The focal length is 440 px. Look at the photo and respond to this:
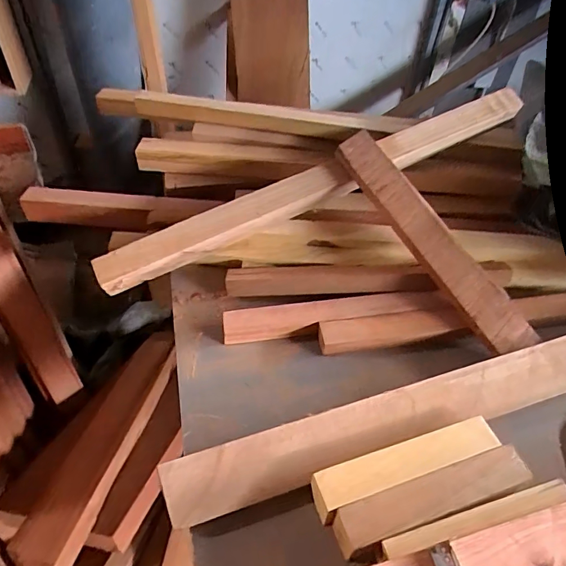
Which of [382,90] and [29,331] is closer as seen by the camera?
[29,331]

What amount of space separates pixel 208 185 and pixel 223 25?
106.3 cm

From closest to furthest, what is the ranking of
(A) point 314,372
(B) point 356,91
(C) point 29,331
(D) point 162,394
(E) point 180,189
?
(A) point 314,372 → (E) point 180,189 → (C) point 29,331 → (D) point 162,394 → (B) point 356,91

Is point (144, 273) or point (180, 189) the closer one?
point (144, 273)

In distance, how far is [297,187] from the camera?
718 millimetres

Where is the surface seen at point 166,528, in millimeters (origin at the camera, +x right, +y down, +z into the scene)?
(-224, 470, 841)

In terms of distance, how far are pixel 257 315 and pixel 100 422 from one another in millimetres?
609

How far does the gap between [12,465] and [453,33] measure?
2201mm

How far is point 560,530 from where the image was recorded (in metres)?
0.412

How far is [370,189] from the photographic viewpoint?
0.679 metres

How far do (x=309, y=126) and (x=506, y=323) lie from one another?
492 millimetres

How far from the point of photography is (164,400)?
1053mm

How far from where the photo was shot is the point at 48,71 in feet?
4.933

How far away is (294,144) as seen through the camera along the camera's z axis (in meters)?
0.835

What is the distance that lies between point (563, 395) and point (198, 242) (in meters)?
0.558

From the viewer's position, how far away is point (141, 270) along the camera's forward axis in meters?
0.669

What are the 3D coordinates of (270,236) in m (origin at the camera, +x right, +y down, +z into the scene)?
(-0.022, -0.079, 0.750)

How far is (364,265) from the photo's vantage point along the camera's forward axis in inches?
28.66

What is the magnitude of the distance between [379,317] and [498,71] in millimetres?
1628

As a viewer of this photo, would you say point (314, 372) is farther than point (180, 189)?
No

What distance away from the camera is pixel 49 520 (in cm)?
76.1

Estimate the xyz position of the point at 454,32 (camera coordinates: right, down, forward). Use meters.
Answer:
(0.742, -1.084, 1.903)

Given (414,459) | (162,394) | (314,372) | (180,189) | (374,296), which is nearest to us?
(414,459)
